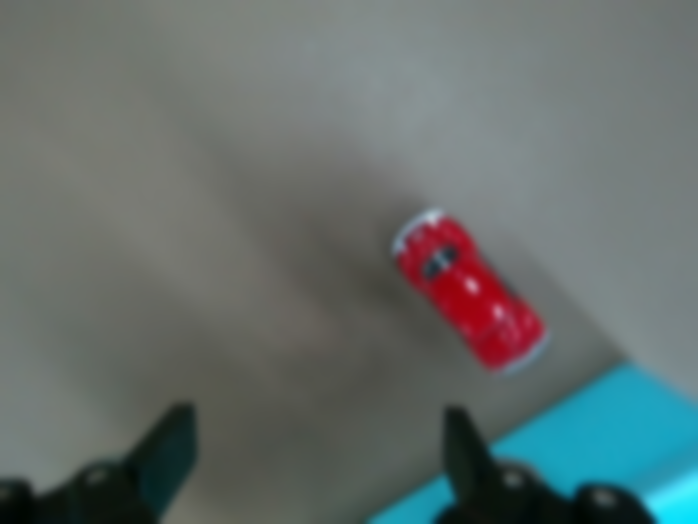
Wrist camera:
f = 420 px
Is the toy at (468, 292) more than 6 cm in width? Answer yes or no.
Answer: No.
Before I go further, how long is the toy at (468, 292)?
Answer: 11.2 cm.
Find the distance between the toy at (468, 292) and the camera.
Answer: 23.5 cm.
